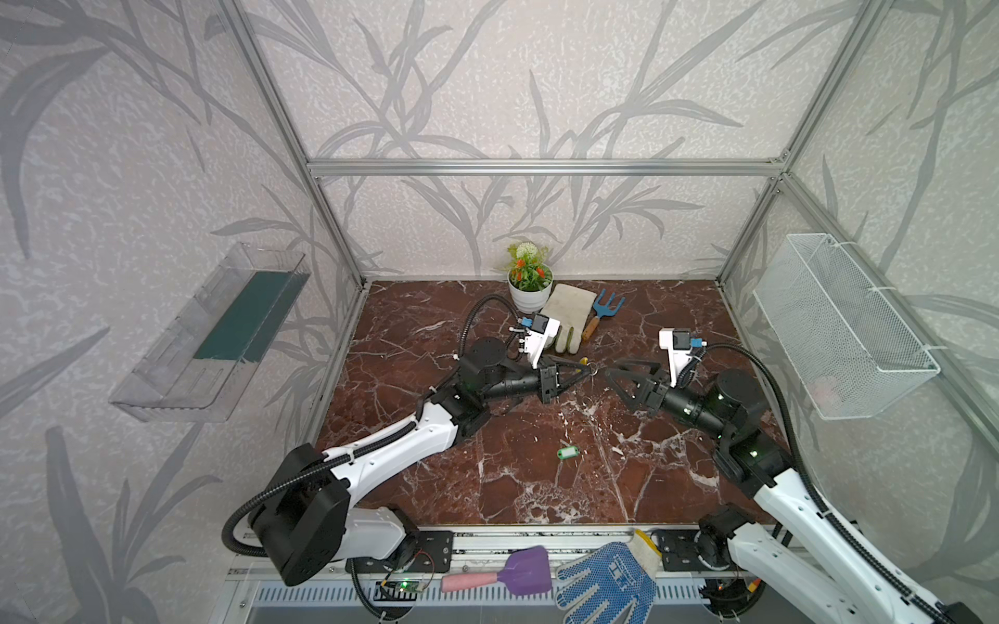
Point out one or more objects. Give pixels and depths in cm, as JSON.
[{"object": "green key tag", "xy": [565, 453], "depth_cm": 87.9}, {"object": "white pot with plant", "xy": [530, 276], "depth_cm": 102.8}, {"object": "blue dotted work glove", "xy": [626, 572], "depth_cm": 72.4}, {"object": "white wire mesh basket", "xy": [842, 360], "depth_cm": 79.7}, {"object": "aluminium frame rail", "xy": [316, 166], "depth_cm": 95.9}, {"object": "purple scoop pink handle", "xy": [527, 571], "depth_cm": 72.6}]
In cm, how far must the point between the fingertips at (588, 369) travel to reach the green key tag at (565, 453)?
29.1
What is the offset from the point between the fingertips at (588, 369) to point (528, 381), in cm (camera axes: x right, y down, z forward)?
-10.9, 1.2, -4.6
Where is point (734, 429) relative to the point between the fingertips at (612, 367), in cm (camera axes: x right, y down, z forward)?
14.0, 6.7, -14.1
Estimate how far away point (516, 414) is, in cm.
94.6
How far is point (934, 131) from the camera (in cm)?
64.4
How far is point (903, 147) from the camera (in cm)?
69.6
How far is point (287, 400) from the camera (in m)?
0.920
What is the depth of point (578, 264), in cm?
125.3
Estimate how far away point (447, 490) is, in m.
0.832
